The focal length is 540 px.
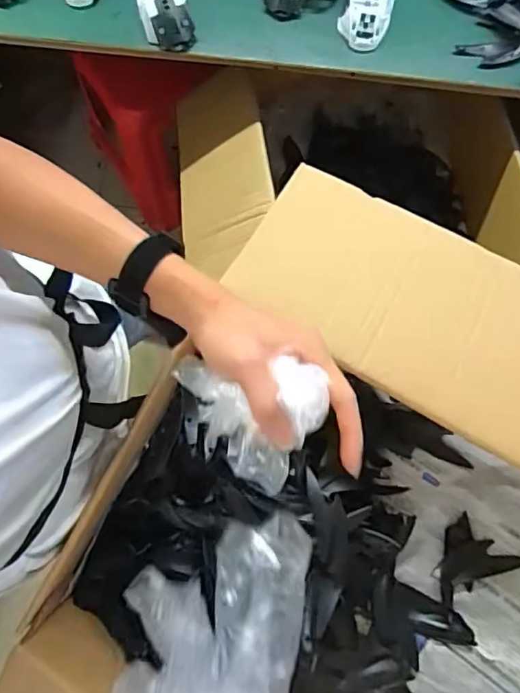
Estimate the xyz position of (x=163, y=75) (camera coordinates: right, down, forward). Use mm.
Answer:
(-180, -502, 909)

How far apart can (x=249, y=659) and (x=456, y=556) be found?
0.332 m

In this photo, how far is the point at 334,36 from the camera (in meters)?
0.682

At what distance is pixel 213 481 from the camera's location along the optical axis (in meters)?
0.570

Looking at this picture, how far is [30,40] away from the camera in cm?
69.7

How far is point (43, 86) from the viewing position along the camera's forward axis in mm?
1242

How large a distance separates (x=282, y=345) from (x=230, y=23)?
56.2cm

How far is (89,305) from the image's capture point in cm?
55.4

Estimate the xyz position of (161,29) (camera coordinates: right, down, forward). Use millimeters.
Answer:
(-135, -436, 661)

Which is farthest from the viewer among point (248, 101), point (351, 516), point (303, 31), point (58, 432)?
point (248, 101)

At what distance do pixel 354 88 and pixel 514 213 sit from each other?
37.7 centimetres

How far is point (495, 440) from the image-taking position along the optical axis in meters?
0.487

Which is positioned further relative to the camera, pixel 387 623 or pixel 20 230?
pixel 387 623

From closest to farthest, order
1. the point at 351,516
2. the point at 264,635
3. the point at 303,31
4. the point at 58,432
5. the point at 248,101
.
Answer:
the point at 264,635 < the point at 58,432 < the point at 351,516 < the point at 303,31 < the point at 248,101

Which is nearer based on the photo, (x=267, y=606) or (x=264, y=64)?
(x=267, y=606)

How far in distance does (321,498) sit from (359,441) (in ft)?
0.740

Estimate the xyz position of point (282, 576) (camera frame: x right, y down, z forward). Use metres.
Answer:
(0.012, 0.130, 0.351)

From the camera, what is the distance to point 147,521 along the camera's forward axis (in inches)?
23.10

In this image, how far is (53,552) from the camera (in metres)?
0.533

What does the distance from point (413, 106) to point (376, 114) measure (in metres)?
0.068

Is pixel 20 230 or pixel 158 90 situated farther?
pixel 158 90

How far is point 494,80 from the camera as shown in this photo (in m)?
0.690

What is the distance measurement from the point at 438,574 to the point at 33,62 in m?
1.334
